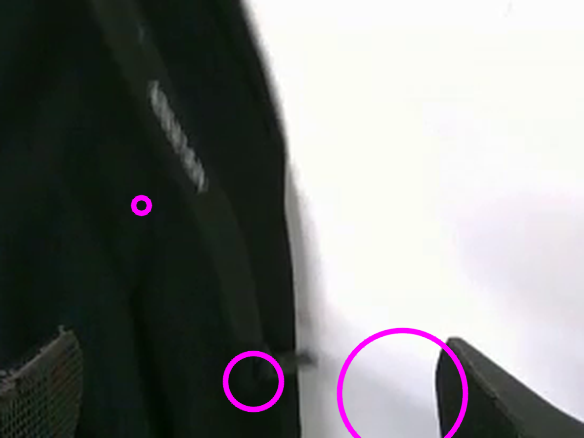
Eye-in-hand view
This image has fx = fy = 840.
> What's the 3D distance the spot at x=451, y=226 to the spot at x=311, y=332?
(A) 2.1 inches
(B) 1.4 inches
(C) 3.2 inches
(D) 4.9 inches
A
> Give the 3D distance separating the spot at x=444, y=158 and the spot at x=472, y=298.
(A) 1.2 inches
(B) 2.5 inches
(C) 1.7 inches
C
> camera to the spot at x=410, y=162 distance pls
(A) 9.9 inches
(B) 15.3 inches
A
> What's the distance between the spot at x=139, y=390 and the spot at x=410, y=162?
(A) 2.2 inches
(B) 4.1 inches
B
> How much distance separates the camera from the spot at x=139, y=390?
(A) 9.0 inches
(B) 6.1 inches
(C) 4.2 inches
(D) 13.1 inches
A
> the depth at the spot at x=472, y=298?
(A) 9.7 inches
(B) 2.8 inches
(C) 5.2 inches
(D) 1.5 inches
A
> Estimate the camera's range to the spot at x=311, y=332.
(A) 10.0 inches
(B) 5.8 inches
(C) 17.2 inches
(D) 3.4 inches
A
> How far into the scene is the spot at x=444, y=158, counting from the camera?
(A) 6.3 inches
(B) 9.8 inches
B
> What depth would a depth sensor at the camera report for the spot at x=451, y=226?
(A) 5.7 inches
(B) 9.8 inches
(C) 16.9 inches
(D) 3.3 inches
B
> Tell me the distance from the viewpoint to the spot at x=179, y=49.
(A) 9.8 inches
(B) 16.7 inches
A
